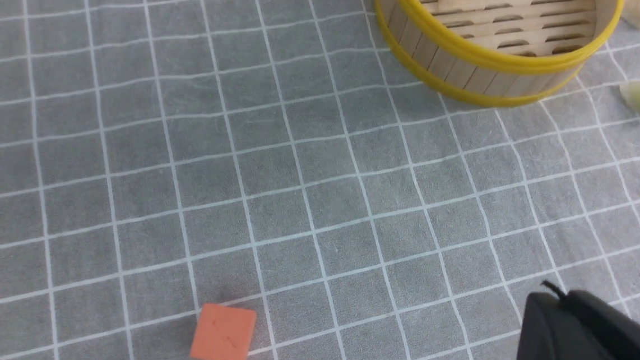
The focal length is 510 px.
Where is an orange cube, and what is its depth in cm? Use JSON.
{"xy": [222, 335], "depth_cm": 34.2}
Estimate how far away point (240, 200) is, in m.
0.409
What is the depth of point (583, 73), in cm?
52.4
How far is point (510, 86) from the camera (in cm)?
43.7
